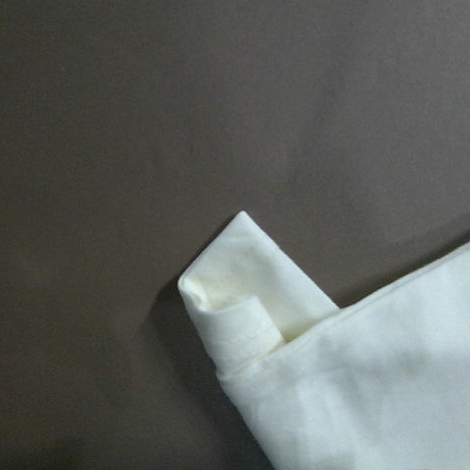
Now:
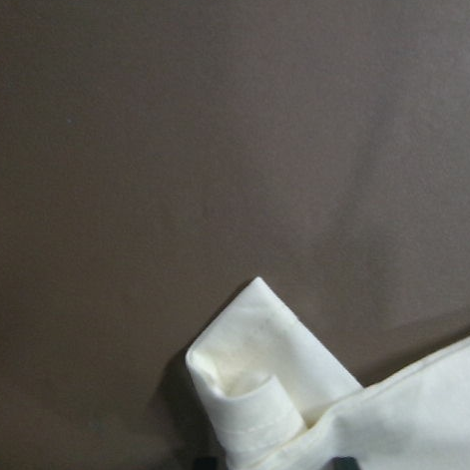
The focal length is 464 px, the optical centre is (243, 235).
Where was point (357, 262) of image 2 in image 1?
[331, 196]
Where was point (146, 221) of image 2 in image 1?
[137, 160]
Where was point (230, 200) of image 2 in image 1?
[213, 140]
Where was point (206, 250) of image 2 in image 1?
[193, 187]
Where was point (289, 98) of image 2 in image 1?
[266, 45]
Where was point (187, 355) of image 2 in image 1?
[179, 281]
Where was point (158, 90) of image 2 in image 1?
[145, 38]
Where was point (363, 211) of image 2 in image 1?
[336, 149]
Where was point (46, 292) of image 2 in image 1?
[47, 228]
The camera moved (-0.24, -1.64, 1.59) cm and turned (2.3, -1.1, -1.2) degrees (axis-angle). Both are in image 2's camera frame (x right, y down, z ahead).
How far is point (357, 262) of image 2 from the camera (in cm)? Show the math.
In image 1: (331, 196)
Lens distortion: small
With the camera's turn undone = (331, 196) rotated by (-2.3, 1.1, 1.2) degrees = (341, 217)
Parallax in y = 217 - 262 = -45 px
Pixels from centre = 217 - 235 = -18 px
Depth = (focal length * move down - pixels from centre * move ahead) / parallax = (464 * (-1.64) - (-18) * 1.59) / (-45) = (-760.96 - (-28.62)) / (-45) = -732.34 / (-45) = 16.3 cm
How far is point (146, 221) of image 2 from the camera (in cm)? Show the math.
In image 1: (137, 160)
Lens distortion: small
With the camera's turn undone = (137, 160) rotated by (-2.3, 1.1, 1.2) degrees = (148, 177)
Parallax in y = 177 - 221 = -44 px
Pixels from centre = 177 - 235 = -58 px
Depth = (focal length * move down - pixels from centre * move ahead) / parallax = (464 * (-1.64) - (-58) * 1.59) / (-44) = (-760.96 - (-92.22)) / (-44) = -668.74 / (-44) = 15.2 cm
